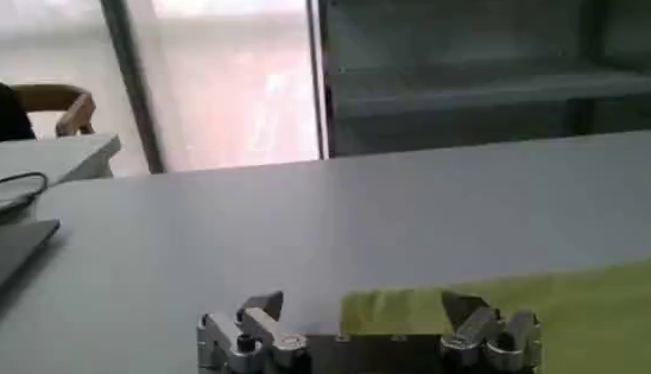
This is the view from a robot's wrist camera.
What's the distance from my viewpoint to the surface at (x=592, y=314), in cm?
Around 22 cm
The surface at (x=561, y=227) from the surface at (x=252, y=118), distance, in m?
Around 1.41 m
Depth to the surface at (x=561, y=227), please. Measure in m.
Around 0.31 m
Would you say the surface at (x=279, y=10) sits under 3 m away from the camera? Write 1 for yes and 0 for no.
1
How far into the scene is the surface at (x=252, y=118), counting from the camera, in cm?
Around 160 cm
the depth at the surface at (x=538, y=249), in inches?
Around 11 in
